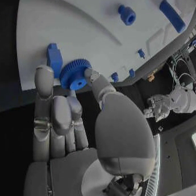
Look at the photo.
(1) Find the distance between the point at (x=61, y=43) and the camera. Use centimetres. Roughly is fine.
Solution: 7 cm
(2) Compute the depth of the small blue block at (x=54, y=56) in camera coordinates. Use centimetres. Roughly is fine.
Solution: 6 cm
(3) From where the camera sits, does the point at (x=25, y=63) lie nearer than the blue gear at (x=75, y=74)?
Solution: yes
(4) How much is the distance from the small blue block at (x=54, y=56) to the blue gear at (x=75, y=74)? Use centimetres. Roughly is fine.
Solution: 6 cm
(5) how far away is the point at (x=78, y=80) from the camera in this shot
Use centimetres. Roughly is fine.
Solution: 12 cm
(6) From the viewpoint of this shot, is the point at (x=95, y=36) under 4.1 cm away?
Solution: no
